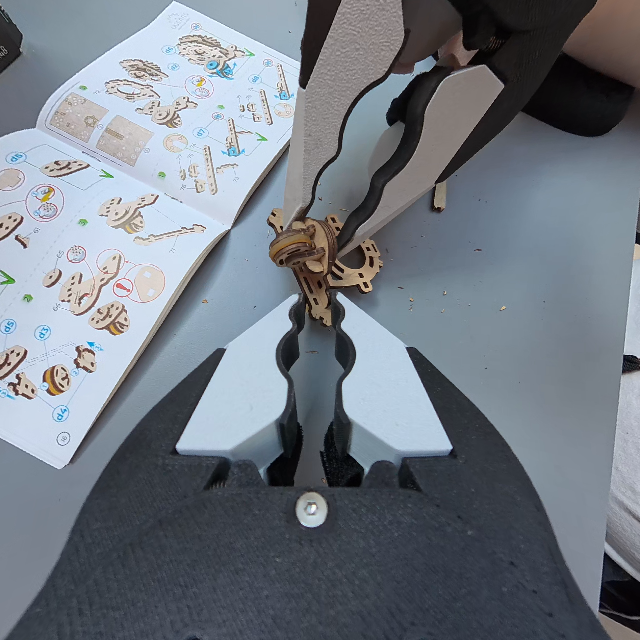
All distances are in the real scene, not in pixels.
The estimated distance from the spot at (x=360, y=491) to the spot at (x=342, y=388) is 3.0 centimetres.
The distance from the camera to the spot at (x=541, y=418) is 16.5 centimetres.
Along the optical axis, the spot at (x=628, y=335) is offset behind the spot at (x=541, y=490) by 7.7 centimetres.
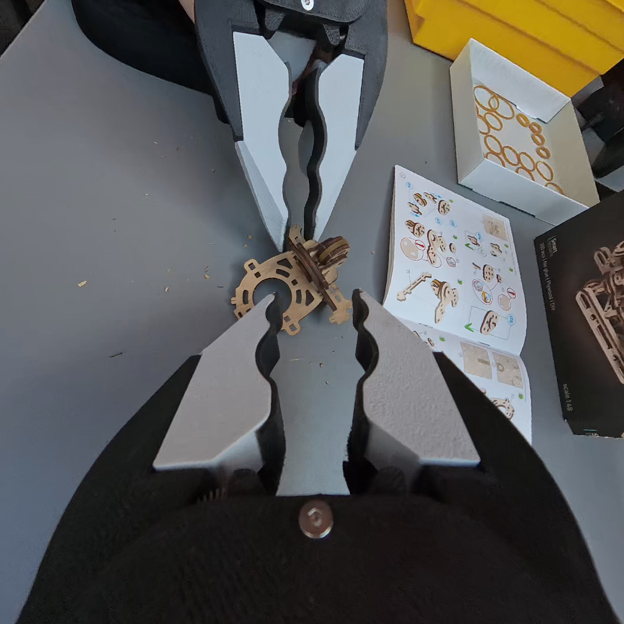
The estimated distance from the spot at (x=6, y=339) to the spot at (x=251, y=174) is 14.5 centimetres.
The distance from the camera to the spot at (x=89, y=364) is 15.0 centimetres.
